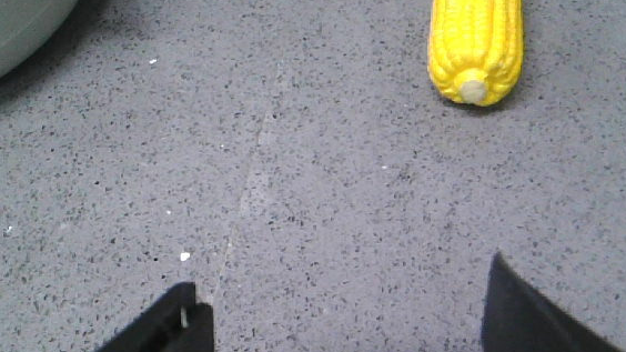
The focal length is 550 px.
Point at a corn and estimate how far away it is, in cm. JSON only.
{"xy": [476, 13], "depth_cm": 28.4}
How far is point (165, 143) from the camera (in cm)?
31.1
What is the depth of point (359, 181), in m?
0.292
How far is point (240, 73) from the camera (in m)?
0.334
